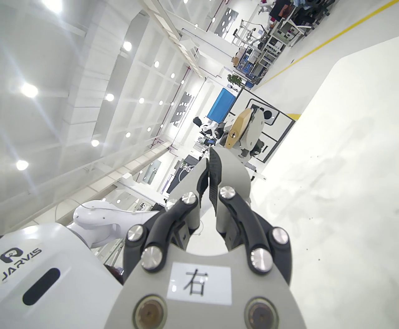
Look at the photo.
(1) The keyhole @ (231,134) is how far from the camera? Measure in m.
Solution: approx. 0.21 m
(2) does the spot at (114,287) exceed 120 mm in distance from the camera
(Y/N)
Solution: Y
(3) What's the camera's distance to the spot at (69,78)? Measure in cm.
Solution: approx. 274 cm
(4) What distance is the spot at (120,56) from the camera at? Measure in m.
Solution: approx. 3.44 m
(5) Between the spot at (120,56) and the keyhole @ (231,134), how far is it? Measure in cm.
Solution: approx. 443 cm
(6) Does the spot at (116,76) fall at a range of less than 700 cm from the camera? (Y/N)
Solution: Y
